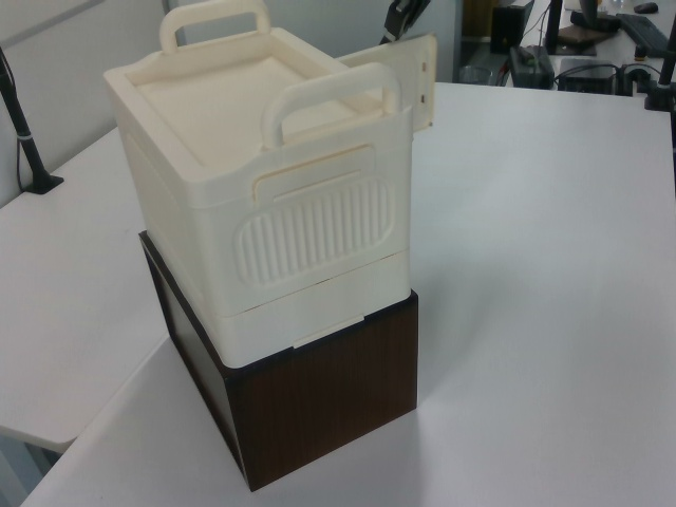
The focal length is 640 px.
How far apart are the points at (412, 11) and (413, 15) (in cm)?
0.8
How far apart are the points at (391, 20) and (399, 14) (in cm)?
2.6
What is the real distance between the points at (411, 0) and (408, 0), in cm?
0.6
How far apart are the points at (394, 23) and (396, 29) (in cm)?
1.0
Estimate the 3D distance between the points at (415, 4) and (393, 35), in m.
0.065
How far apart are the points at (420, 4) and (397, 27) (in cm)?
4.7
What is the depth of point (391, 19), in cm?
95.0
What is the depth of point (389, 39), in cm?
100.3
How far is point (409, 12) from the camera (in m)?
0.954
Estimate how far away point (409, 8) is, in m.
0.946
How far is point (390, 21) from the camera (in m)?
0.956
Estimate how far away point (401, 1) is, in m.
0.930
